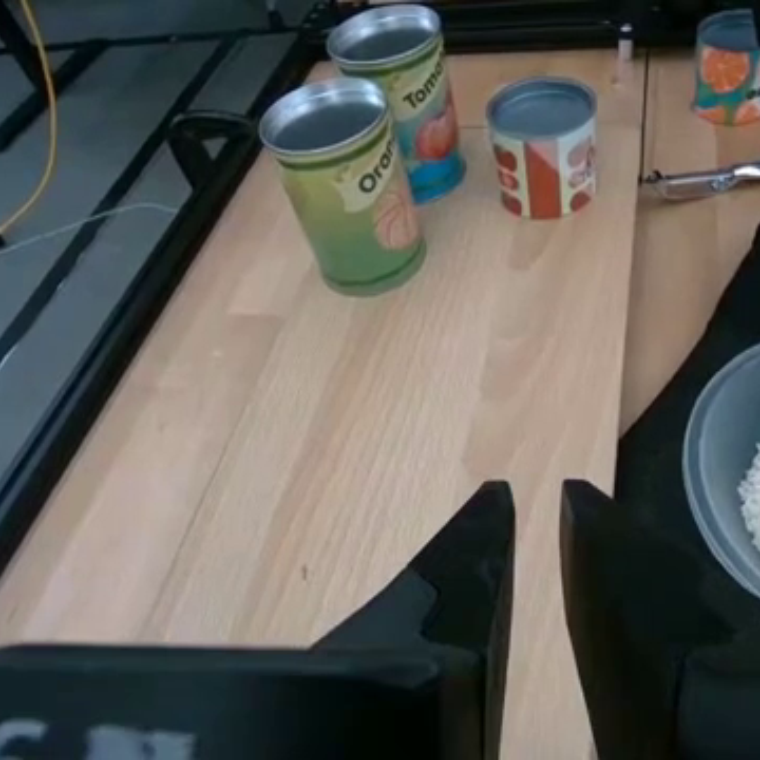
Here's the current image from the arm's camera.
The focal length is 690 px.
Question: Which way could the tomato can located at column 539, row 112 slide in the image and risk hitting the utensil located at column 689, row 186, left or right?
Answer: right

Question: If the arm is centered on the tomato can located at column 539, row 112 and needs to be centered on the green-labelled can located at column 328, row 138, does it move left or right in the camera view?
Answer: left

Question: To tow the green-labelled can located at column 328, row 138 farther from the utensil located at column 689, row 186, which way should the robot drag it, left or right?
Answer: left

